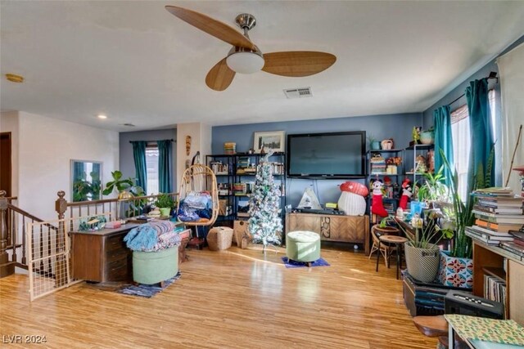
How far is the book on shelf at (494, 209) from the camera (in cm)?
165.2
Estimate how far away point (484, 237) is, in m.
1.79
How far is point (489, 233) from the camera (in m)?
1.65
